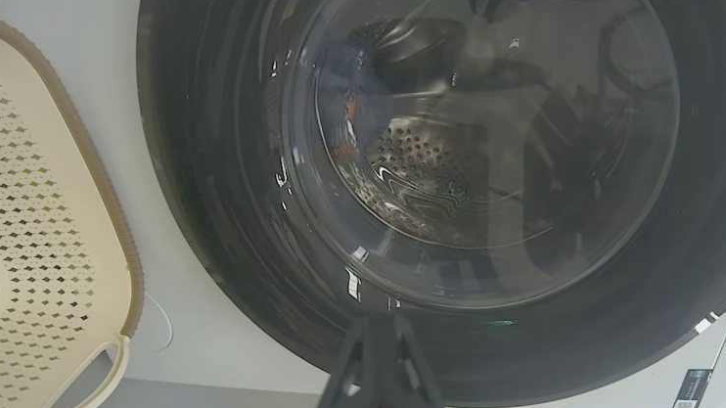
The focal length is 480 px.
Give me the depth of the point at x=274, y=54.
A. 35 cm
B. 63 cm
A

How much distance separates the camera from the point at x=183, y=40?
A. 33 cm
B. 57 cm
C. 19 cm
A

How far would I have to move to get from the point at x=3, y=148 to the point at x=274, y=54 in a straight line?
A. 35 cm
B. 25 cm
B

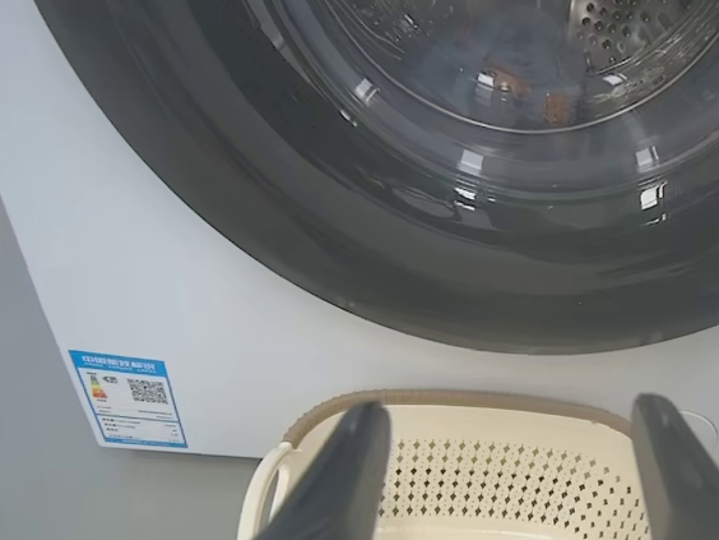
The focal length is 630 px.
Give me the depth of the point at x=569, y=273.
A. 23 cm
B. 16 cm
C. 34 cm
C

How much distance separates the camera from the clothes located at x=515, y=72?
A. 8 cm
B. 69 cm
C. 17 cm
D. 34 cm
D

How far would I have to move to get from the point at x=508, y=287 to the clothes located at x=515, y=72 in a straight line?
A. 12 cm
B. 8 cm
A

